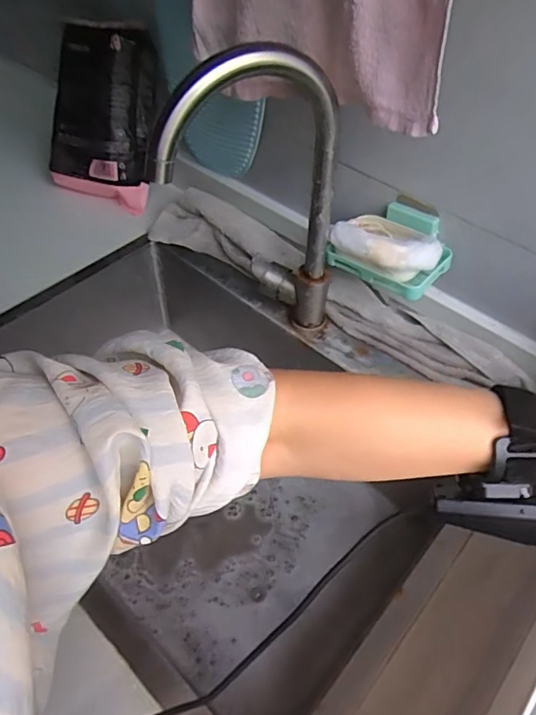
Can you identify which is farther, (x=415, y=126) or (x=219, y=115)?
(x=219, y=115)

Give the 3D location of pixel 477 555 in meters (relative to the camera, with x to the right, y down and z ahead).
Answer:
(0.191, 0.181, 0.465)

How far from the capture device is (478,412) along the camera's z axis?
11.47 inches

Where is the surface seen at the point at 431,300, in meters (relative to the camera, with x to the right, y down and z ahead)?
(0.202, -0.070, 0.629)

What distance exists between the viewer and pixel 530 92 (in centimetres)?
46.9

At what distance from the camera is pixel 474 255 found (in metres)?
0.584

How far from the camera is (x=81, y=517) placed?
212mm

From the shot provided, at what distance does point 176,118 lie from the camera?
1.293ft

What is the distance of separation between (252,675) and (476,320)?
0.481 m

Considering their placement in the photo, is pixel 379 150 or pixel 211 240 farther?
pixel 211 240

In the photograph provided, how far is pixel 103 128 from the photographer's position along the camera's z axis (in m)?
0.770

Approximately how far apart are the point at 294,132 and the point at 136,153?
0.870ft

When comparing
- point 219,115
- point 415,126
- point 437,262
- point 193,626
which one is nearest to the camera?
point 415,126

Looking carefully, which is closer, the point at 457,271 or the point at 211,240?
the point at 457,271

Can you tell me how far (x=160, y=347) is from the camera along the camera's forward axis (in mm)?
248

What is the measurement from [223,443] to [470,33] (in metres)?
0.422

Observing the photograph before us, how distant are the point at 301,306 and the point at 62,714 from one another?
1.520 feet

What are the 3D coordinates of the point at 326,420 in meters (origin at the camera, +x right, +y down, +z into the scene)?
(0.033, 0.036, 0.287)

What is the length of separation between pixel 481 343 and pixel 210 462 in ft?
1.521

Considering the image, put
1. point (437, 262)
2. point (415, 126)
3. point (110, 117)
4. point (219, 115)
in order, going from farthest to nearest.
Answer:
point (110, 117), point (219, 115), point (437, 262), point (415, 126)

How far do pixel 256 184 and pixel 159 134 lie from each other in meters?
0.381

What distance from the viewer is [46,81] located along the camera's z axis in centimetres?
99.2

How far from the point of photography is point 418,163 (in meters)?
0.556
